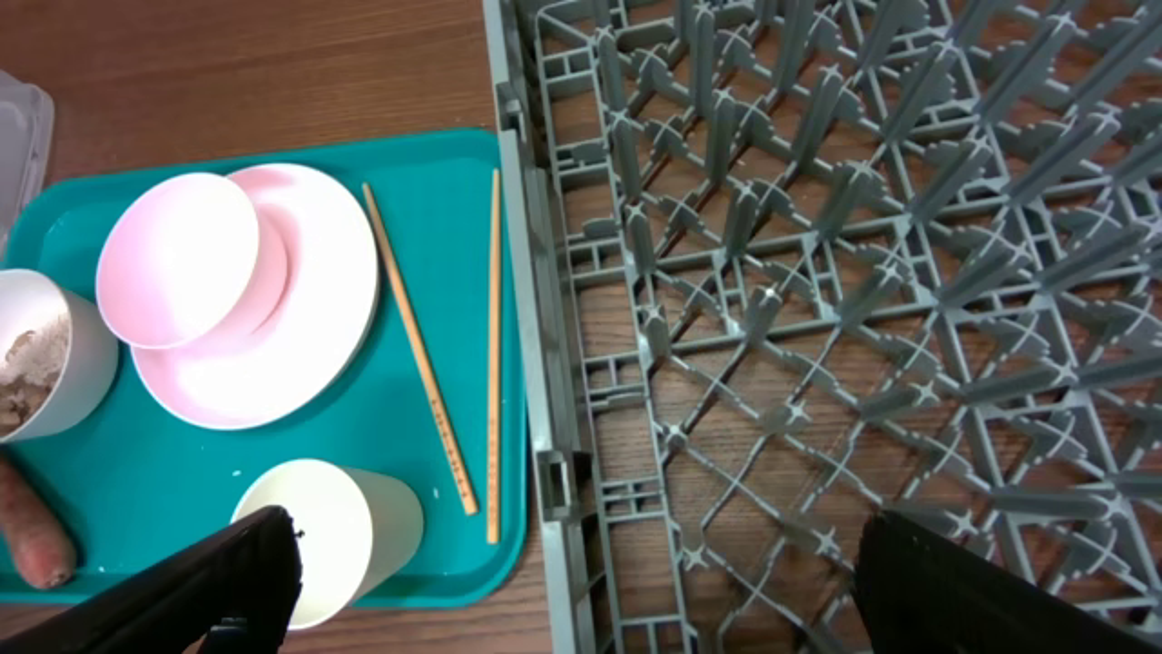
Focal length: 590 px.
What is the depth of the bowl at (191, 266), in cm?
38.6
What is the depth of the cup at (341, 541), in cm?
27.9
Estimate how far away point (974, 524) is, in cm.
29.6
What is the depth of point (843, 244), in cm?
33.6
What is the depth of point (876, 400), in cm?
29.4
